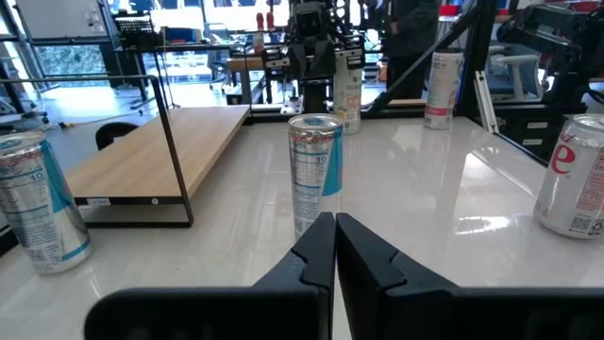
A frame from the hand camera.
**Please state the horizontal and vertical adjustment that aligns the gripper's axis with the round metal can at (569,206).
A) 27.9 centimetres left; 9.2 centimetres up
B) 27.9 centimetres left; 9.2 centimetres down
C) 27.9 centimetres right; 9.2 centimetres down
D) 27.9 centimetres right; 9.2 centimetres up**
C

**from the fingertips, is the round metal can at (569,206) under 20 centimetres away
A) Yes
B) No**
B

